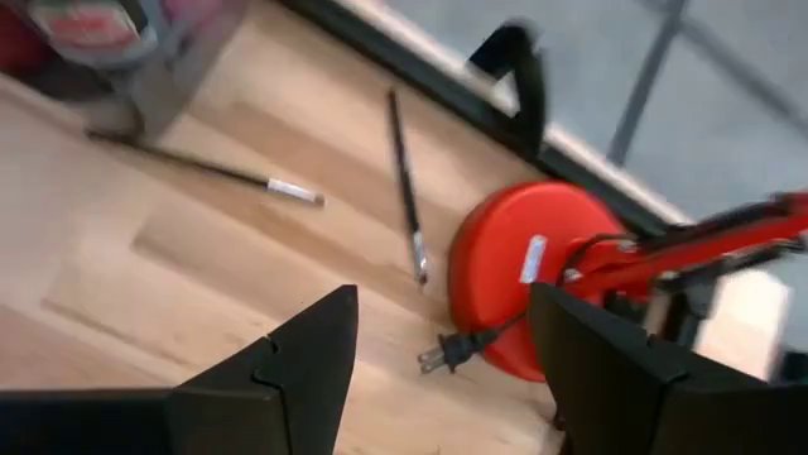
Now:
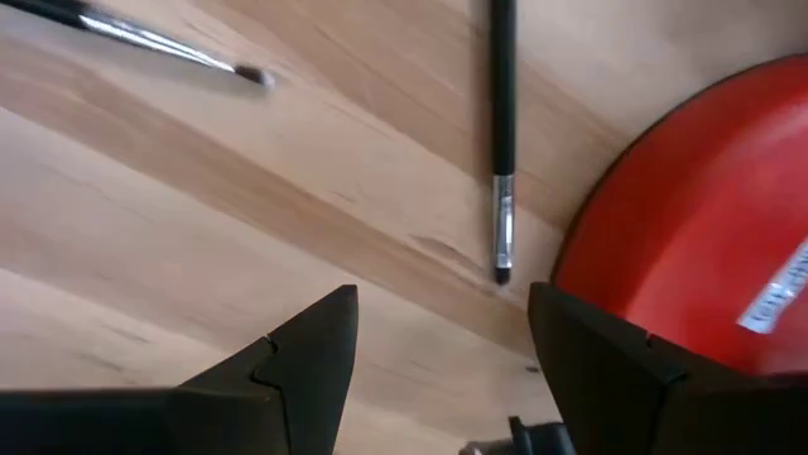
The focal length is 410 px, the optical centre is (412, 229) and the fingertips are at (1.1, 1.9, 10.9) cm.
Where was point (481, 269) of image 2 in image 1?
[414, 278]
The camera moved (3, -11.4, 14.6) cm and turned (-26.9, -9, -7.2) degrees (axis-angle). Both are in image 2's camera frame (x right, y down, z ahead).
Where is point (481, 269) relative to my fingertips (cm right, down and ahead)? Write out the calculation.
Same point in image 1: (414, 278)
Lens distortion: small
With the camera's turn undone = (414, 278) rotated by (26.9, 9, 7.2) degrees = (488, 83)
Disparity in y = 83 - 269 = -186 px
Pixels from centre = 83 - 229 = -146 px
Depth = (focal length * move down - pixels from centre * move ahead) / disparity = (410 * (-11.4) - (-146) * 14.6) / (-186) = (-4674 - (-2131.6)) / (-186) = -2542.4 / (-186) = 13.7 cm
Right of the camera = (x - centre x) * depth / focal length = (481 - 412) * 13.7 / 410 = 2.3 cm
Down from the camera = (y - centre y) * depth / focal length = (269 - 229) * 13.7 / 410 = 1.3 cm
From the fingertips = (right, down, depth) - fingertips = (2.3, 1.3, 13.7) - (1.1, 1.9, 10.9) = (1.2, -0.6, 2.8) cm
Is that point where the fingertips would close? no
